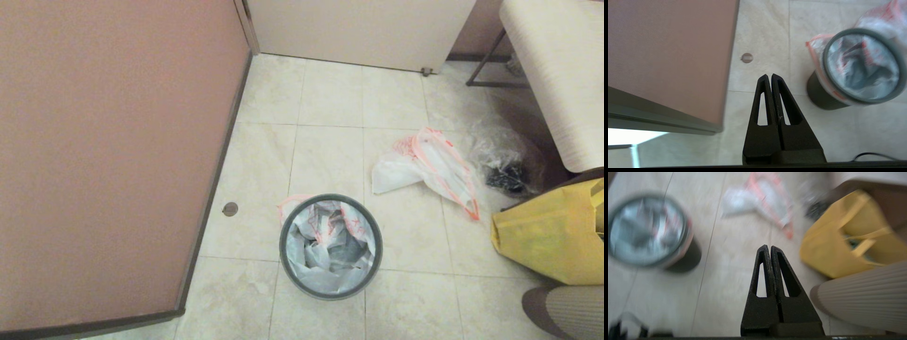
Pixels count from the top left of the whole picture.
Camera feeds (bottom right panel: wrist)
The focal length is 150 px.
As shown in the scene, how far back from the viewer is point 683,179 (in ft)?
2.979

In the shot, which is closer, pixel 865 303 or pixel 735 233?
pixel 865 303

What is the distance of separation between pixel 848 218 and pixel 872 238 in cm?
9.6

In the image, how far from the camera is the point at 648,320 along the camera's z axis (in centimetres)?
63.2

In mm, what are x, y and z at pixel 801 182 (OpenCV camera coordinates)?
(277, -475, 960)

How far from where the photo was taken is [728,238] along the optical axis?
0.769 m

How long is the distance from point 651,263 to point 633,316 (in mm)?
366

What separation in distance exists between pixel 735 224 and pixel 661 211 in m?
0.346

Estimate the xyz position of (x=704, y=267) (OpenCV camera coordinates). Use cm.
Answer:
(-26.0, 5.5, 72.1)

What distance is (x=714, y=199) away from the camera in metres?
0.856

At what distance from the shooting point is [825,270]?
63.3 centimetres

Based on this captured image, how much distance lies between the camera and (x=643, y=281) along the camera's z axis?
68.1cm

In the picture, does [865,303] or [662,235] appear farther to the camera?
[662,235]

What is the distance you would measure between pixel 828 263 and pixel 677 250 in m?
0.557

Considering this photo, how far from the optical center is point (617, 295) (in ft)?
2.156

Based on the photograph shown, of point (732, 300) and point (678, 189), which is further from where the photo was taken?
point (678, 189)

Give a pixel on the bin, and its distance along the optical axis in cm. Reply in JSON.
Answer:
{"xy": [687, 258], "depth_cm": 58.9}

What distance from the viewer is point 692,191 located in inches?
34.63
